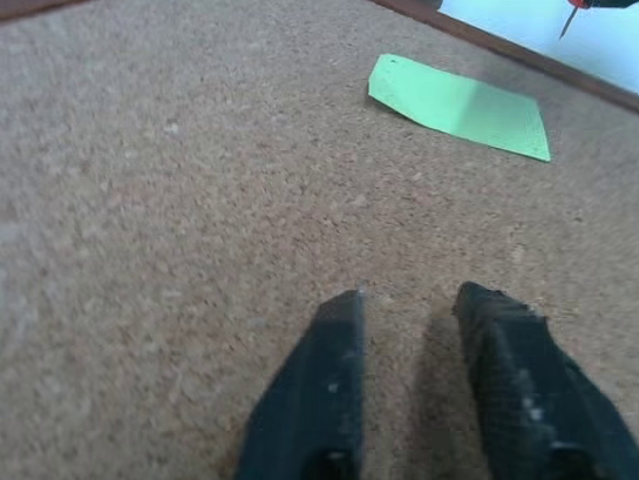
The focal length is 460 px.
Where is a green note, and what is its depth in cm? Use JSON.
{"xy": [451, 103], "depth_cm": 19.0}
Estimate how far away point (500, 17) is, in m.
0.32
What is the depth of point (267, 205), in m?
0.13
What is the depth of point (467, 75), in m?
0.21
